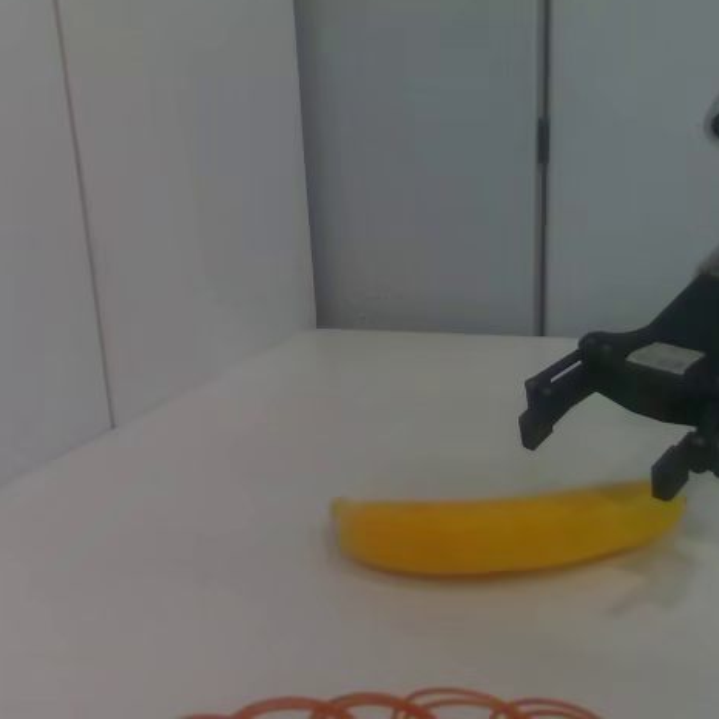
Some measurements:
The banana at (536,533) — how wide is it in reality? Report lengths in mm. 37 millimeters
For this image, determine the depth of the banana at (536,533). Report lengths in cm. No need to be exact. 48 centimeters
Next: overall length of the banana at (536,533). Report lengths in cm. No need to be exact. 18 centimeters
